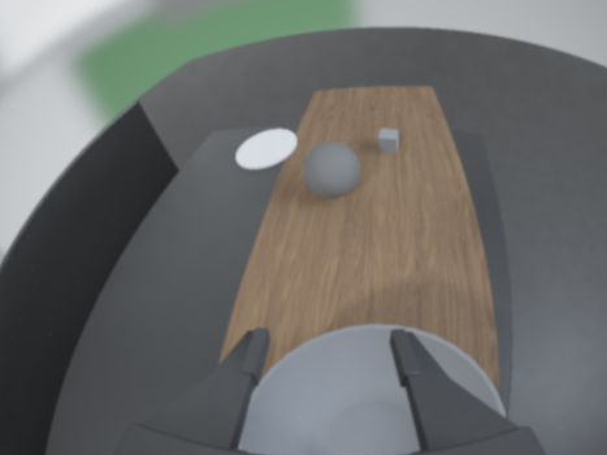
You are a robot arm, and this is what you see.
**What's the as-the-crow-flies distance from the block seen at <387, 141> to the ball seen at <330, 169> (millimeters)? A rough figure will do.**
Around 121 mm

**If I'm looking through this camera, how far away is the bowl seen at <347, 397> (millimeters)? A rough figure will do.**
Around 185 mm

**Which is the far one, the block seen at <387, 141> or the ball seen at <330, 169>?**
The block

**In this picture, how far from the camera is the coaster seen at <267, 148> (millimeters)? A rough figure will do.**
Around 427 mm

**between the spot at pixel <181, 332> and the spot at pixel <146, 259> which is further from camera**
The spot at pixel <146, 259>

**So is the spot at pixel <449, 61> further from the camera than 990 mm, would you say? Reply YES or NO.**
YES

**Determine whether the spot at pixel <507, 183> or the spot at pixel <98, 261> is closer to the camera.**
The spot at pixel <98, 261>

